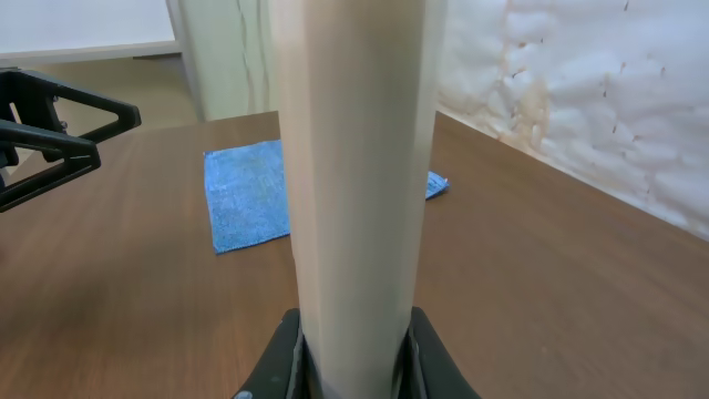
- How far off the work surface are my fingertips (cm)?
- The drop is 17.6 centimeters.
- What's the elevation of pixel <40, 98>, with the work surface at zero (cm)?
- Its height is 19.0 centimeters.
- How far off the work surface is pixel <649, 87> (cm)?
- Its height is 13.7 centimeters.
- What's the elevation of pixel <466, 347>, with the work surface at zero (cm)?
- Its height is 0.0 centimeters.
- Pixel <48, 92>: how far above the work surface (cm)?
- It's 19.2 centimeters up.
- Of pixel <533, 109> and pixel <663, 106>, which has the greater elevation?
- It's pixel <663, 106>.
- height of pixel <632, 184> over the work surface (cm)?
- Its height is 2.4 centimeters.
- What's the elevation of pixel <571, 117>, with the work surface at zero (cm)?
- It's 7.7 centimeters up.
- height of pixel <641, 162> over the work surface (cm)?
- It's 5.3 centimeters up.
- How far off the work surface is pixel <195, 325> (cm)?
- Its height is 0.0 centimeters.
